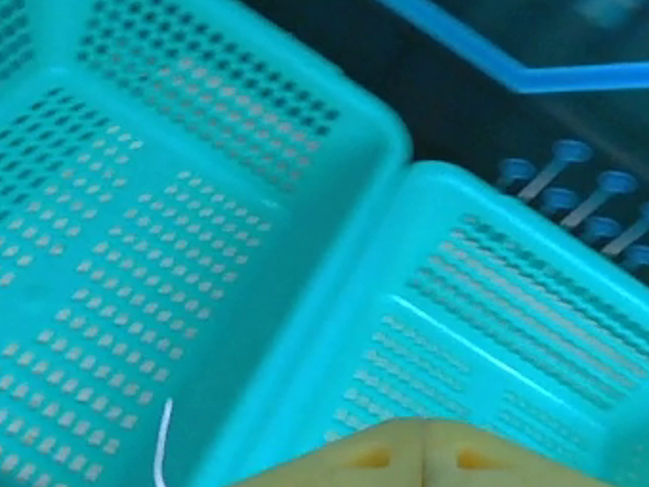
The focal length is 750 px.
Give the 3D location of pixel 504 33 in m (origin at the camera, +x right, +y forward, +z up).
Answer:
(0.109, 0.433, 0.127)

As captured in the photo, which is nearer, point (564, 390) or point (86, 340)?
point (86, 340)

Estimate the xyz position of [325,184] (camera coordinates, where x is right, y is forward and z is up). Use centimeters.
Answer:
(0.2, 48.3, 3.9)

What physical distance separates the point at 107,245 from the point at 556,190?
294 millimetres

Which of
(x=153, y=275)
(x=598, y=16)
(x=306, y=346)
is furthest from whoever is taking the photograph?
(x=153, y=275)

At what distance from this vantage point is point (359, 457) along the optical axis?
0.269ft

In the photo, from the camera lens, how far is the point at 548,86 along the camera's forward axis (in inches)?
17.56

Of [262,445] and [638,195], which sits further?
[638,195]

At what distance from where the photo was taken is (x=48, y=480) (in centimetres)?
39.7

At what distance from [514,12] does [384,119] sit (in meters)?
0.100

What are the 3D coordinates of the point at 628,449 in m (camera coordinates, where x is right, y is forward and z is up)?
(0.205, 0.490, -0.139)

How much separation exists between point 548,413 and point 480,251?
0.432ft

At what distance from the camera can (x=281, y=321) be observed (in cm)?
37.4

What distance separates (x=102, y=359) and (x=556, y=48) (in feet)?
1.035

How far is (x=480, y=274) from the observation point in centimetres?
48.4

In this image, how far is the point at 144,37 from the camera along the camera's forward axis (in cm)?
48.0

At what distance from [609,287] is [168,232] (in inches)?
11.00

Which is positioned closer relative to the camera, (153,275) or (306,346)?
(306,346)

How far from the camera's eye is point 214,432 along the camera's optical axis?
33.4 cm

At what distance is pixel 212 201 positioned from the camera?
1.653ft

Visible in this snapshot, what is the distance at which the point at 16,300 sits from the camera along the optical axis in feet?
1.421

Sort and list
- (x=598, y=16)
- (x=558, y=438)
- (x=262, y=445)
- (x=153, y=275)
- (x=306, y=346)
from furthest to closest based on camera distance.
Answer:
1. (x=558, y=438)
2. (x=153, y=275)
3. (x=598, y=16)
4. (x=306, y=346)
5. (x=262, y=445)

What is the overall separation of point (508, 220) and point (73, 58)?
11.96 inches
